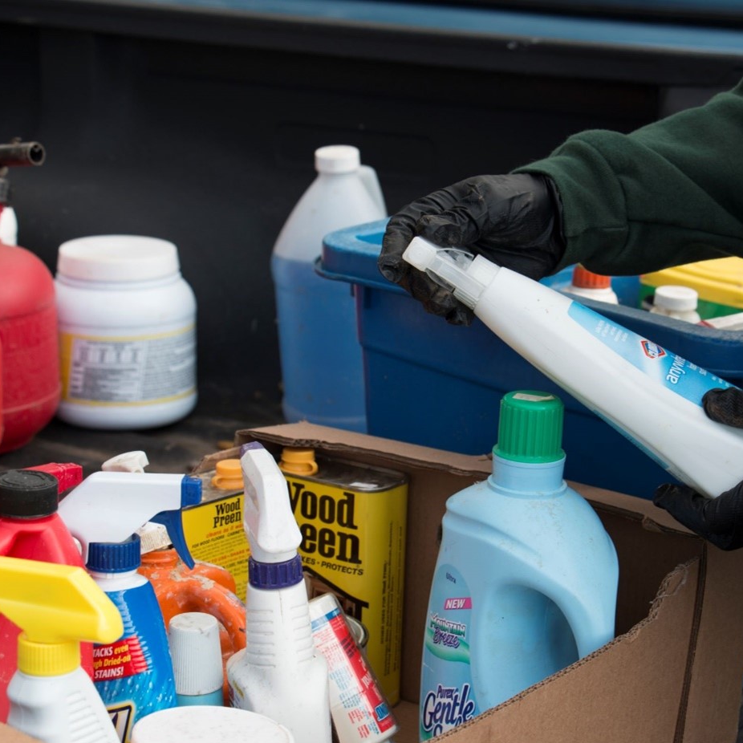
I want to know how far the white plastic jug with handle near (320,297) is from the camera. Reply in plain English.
The white plastic jug with handle near (320,297) sits about 2.10 metres away.
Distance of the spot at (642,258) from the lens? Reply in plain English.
I'd estimate 1.39 metres.
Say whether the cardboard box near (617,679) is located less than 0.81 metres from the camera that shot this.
no
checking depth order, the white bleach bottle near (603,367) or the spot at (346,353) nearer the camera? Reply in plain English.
I'd say the white bleach bottle near (603,367).
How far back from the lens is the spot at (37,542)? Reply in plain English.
Approximately 1.13 metres.
